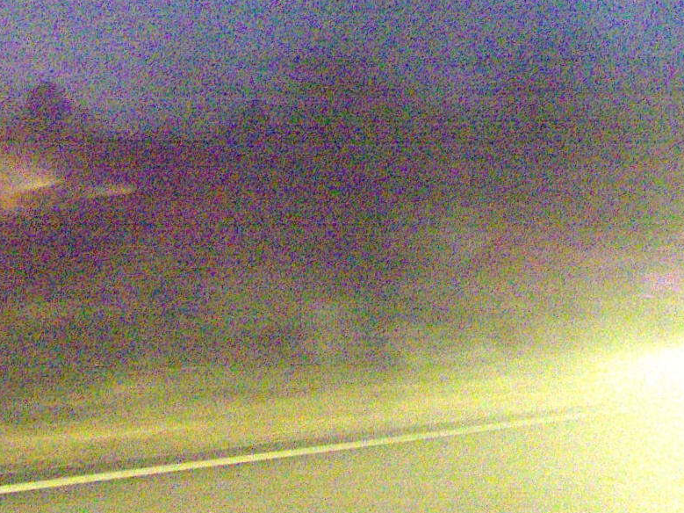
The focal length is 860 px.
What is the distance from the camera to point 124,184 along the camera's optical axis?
9.44m

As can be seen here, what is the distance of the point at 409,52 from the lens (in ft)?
35.6

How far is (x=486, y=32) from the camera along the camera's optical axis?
11535 millimetres

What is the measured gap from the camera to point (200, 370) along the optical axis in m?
8.27

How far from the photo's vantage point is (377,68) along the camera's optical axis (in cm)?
1052

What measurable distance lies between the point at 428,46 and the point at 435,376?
15.0 ft

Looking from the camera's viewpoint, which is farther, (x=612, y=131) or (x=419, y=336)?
(x=612, y=131)

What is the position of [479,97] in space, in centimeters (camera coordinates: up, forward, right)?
(208, 1164, 189)

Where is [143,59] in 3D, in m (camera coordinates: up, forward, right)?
(2.09, 9.60, -2.17)

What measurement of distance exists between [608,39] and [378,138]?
4.03 m

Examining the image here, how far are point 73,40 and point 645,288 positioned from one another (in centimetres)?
837

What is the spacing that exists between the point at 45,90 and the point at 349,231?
12.9 ft

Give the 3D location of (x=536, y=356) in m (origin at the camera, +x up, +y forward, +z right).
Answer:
(-1.07, 9.58, 2.18)

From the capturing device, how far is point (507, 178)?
11540mm

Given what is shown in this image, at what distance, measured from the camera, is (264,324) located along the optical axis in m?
9.24

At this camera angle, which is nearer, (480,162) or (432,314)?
(432,314)

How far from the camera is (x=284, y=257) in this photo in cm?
1029

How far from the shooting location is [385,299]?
10329 mm

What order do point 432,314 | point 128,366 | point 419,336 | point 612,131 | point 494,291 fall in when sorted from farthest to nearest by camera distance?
point 612,131 → point 494,291 → point 432,314 → point 419,336 → point 128,366

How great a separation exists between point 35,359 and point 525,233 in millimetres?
6583

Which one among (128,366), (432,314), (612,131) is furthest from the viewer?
(612,131)

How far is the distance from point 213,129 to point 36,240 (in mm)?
2341

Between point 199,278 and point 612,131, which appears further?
point 612,131
